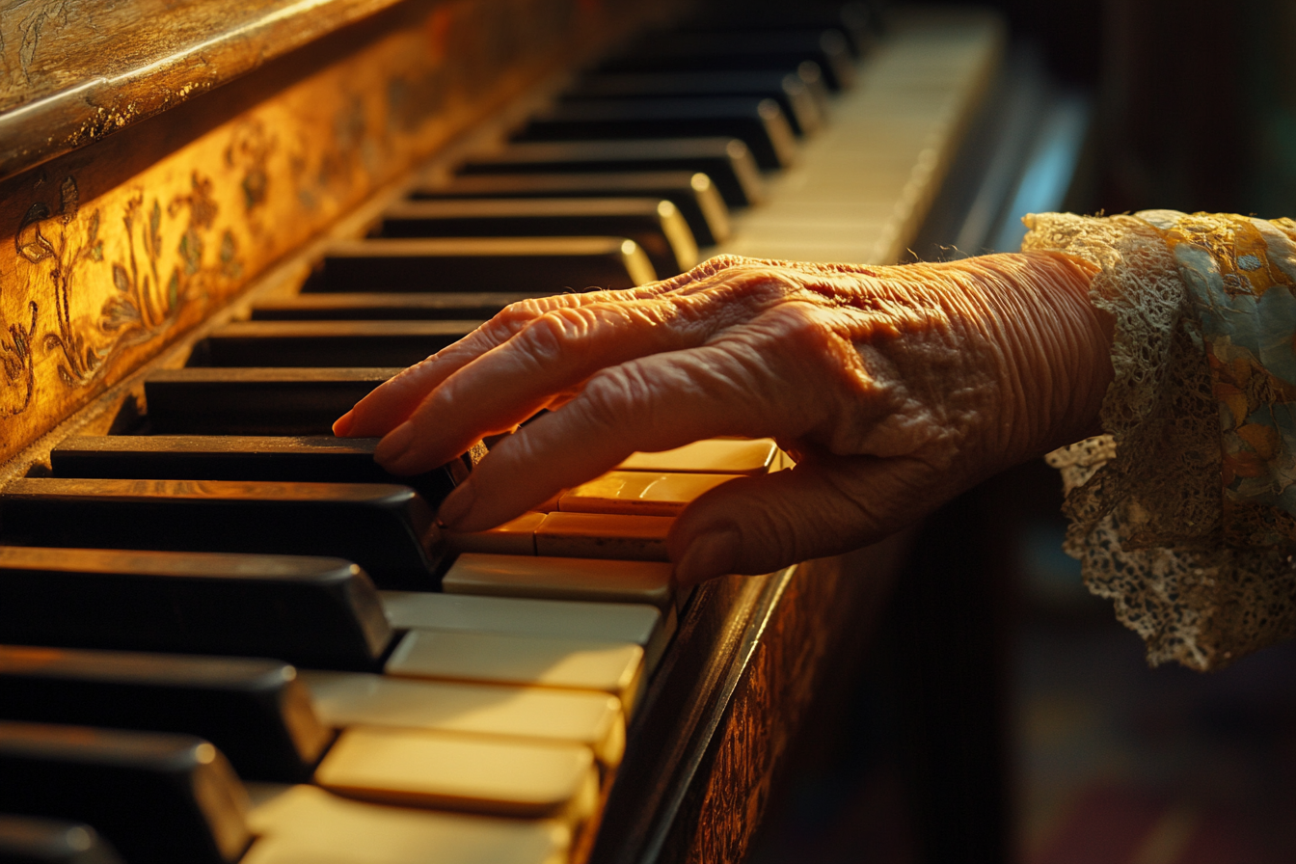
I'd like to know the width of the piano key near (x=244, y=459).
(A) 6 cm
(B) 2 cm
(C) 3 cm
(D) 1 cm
D
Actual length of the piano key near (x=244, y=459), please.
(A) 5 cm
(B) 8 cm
B
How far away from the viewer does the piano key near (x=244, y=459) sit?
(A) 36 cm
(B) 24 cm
A
